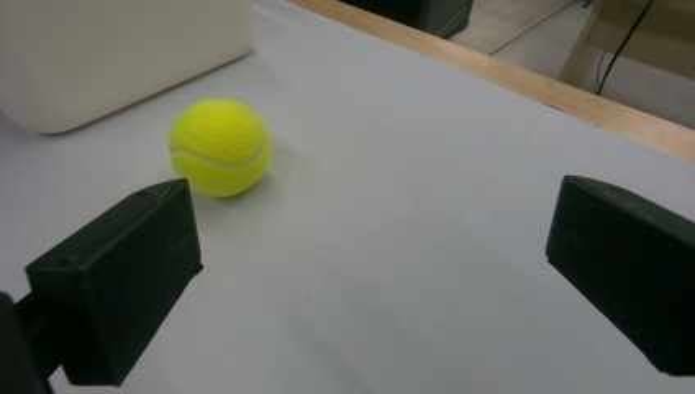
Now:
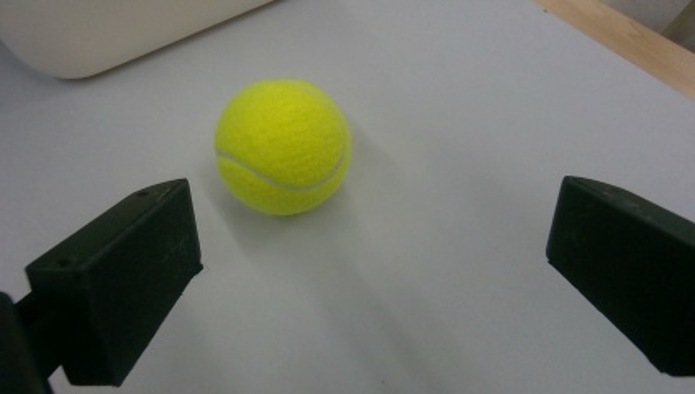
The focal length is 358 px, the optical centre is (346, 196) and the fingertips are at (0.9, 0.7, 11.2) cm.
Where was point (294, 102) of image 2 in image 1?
[221, 107]
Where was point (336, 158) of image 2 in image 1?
[257, 144]
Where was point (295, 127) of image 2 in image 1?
[224, 122]
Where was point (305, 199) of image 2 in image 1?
[237, 175]
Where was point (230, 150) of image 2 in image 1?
[179, 144]
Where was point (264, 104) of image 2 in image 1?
[201, 110]
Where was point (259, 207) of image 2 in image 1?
[204, 187]
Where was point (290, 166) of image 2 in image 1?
[222, 148]
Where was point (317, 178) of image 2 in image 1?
[243, 157]
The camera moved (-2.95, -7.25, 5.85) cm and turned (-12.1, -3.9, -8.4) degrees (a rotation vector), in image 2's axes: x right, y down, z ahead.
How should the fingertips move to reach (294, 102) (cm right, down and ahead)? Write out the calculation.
Match in image 1: (221, 107)
Lens distortion: small
Without the rotation = (221, 107) rotated by (12.1, 3.9, 8.4) degrees = (259, 7)
Disparity in y = 7 - 102 = -95 px
Pixels from centre = 7 - 196 = -189 px
Depth = (focal length × move down - pixels from centre × move ahead) / disparity = (358 × (-7.25) - (-189) × 5.85) / (-95) = (-2595.5 - (-1105.65)) / (-95) = -1489.85 / (-95) = 15.7 cm
Right of the camera = (x - centre x) × depth / focal length = (294 - 346) × 15.7 / 358 = -2.3 cm
Down from the camera = (y - centre y) × depth / focal length = (102 - 196) × 15.7 / 358 = -4.1 cm
Offset = (right, down, depth) - fingertips = (-2.3, -4.1, 15.7) - (0.9, 0.7, 11.2) = (-3.2, -4.8, 4.5) cm
Would closing now pinch that exact spot? no
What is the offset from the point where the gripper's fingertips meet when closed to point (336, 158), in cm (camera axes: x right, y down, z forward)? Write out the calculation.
Match in image 1: (257, 144)
Lens distortion: small
Without the rotation = (257, 144) rotated by (12.1, 3.9, 8.4) degrees = (293, 53)
Disparity in y = 53 - 158 = -105 px
Pixels from centre = 53 - 196 = -143 px
Depth = (focal length × move down - pixels from centre × move ahead) / disparity = (358 × (-7.25) - (-143) × 5.85) / (-105) = (-2595.5 - (-836.55)) / (-105) = -1758.95 / (-105) = 16.8 cm
Right of the camera = (x - centre x) × depth / focal length = (336 - 346) × 16.8 / 358 = -0.5 cm
Down from the camera = (y - centre y) × depth / focal length = (158 - 196) × 16.8 / 358 = -1.8 cm
Offset = (right, down, depth) - fingertips = (-0.5, -1.8, 16.8) - (0.9, 0.7, 11.2) = (-1.4, -2.5, 5.6) cm
Would closing now pinch that exact spot? no
